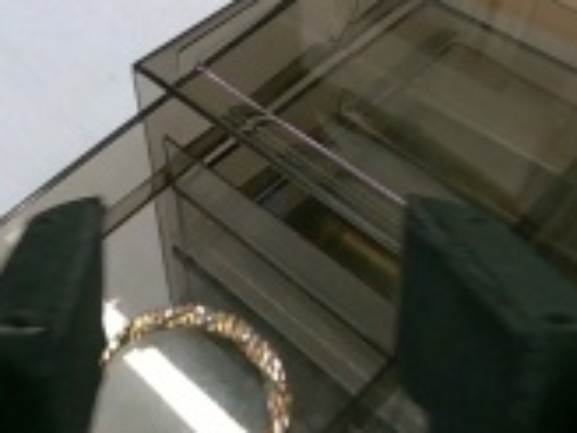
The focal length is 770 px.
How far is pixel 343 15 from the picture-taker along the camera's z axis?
20.9 cm

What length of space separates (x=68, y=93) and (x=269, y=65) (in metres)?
0.149

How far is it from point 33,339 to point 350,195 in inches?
3.33

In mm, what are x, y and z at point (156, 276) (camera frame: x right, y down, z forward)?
(-33, 15, 188)

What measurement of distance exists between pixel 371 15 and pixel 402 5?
0.014 m

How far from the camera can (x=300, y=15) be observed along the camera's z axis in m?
0.192

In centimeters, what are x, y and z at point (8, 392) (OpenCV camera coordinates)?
(-2.7, 1.7, 7.0)

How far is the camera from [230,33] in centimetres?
17.6

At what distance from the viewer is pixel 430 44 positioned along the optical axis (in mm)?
247

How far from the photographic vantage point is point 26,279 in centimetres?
8.2

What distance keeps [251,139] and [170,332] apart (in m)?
0.045

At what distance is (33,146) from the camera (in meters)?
0.295

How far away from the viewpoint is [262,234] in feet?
0.564

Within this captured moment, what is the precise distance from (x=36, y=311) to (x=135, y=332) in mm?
88

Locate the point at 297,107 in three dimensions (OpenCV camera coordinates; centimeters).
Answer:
(0.2, -3.0, 21.4)

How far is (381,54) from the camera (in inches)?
9.28

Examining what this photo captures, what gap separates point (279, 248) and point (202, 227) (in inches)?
0.98

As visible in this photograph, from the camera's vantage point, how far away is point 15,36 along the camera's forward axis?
13.19 inches
